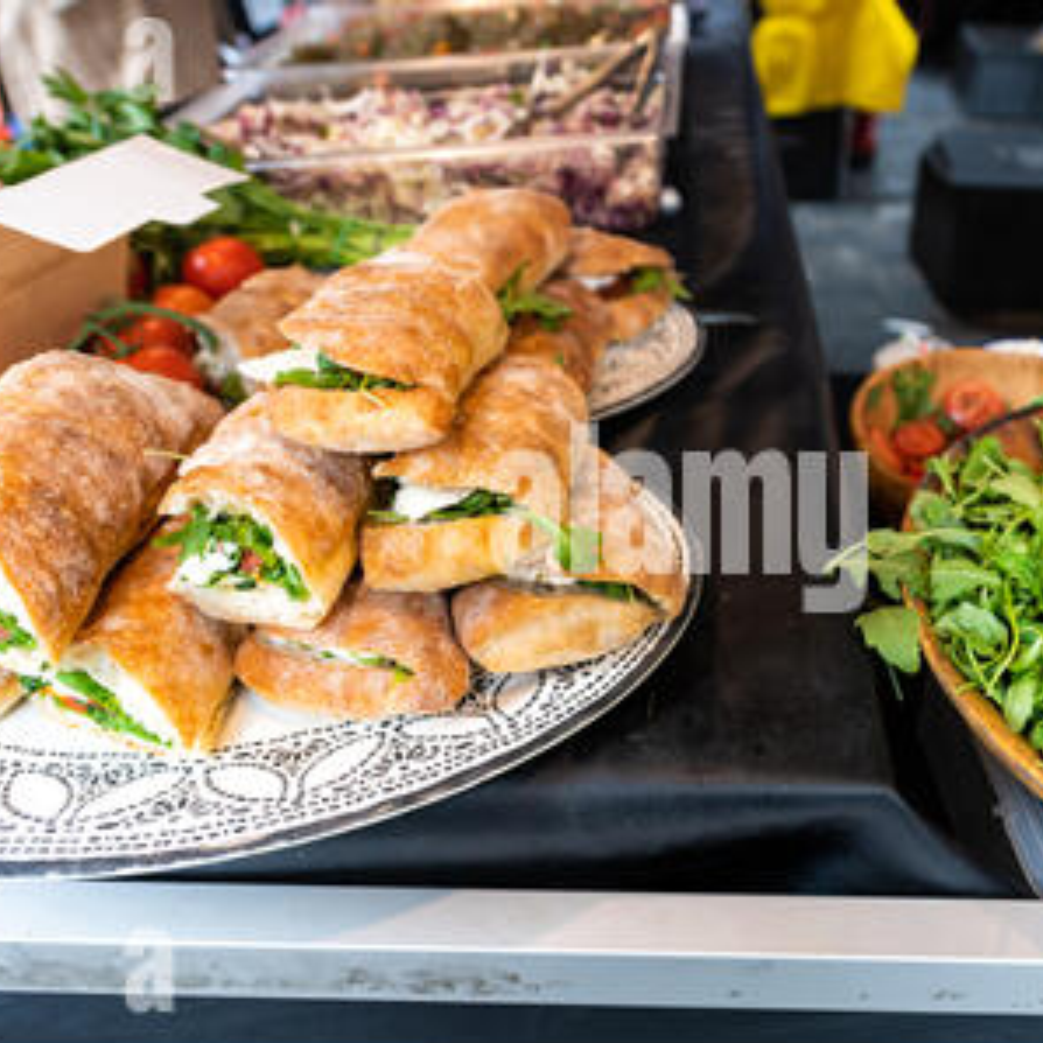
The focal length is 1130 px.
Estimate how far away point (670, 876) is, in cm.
46.0
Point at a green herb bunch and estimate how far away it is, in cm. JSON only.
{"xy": [169, 239], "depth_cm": 72.2}
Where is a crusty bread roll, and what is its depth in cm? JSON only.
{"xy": [278, 509], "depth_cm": 43.7}
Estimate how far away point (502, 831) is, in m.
0.441
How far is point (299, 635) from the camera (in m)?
0.450
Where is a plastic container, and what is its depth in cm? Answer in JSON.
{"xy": [446, 166], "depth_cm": 82.6}
